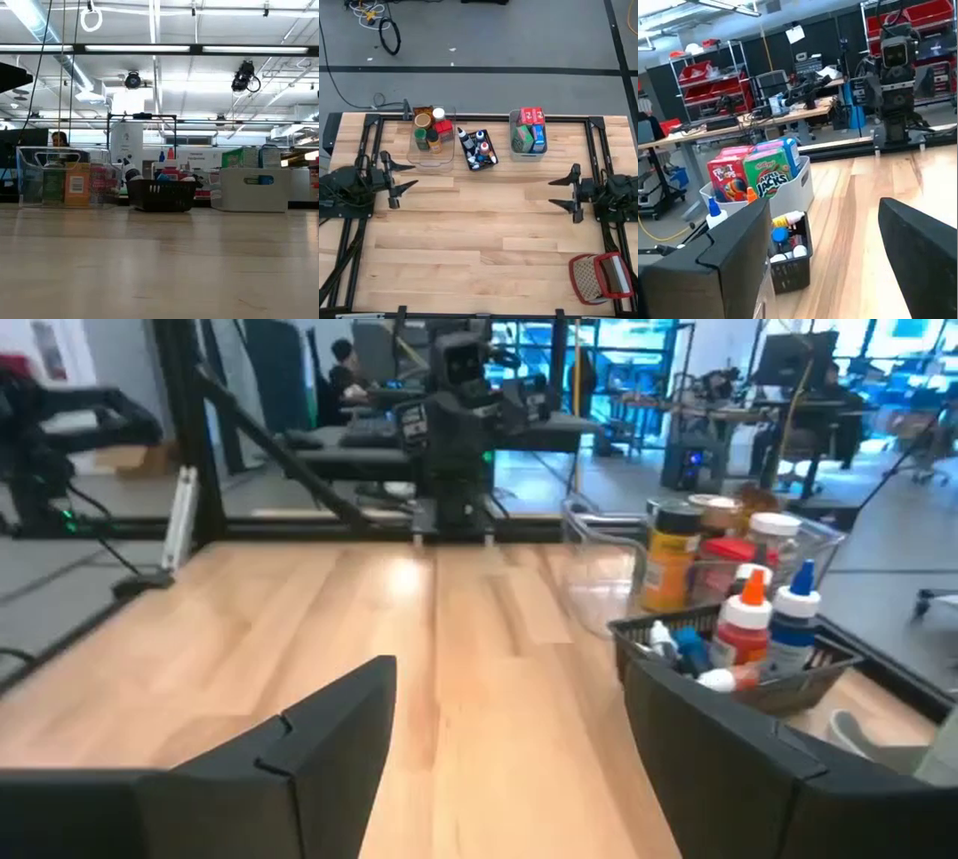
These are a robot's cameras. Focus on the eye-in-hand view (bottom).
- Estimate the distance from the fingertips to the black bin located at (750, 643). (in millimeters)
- Close to 287 millimeters.
